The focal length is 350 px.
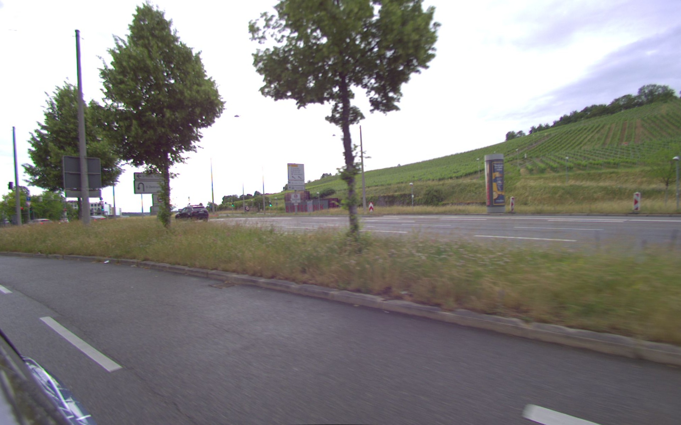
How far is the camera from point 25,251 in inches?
591

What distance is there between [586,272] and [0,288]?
11.7 metres

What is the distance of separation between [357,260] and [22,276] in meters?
9.47

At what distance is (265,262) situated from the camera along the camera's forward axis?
8.06 metres

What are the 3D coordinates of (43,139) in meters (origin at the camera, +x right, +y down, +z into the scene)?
(-19.28, -4.59, 23.35)

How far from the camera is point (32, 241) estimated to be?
16.9 meters

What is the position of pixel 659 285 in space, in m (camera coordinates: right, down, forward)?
(3.95, 0.88, 4.31)

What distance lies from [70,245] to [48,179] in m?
13.7

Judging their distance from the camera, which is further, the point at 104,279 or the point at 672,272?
the point at 104,279

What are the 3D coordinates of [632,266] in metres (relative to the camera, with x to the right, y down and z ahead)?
(4.19, 0.76, 4.99)

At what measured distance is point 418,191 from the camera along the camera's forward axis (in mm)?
65031

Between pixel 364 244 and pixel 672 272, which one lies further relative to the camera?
pixel 364 244

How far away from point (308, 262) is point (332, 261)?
502 millimetres

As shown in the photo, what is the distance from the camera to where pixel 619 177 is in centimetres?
4860

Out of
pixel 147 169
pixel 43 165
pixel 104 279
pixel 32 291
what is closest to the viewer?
pixel 32 291

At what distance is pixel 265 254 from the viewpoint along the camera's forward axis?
9.01 meters

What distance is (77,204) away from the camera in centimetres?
2544

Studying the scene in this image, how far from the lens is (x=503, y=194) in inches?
1147

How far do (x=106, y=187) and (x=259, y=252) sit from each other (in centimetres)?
2192

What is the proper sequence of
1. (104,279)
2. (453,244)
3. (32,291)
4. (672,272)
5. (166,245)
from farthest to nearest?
(166,245), (104,279), (32,291), (453,244), (672,272)

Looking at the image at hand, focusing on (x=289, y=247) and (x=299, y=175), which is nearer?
(x=289, y=247)

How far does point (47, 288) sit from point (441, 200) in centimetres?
5529

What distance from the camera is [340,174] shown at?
8.63m
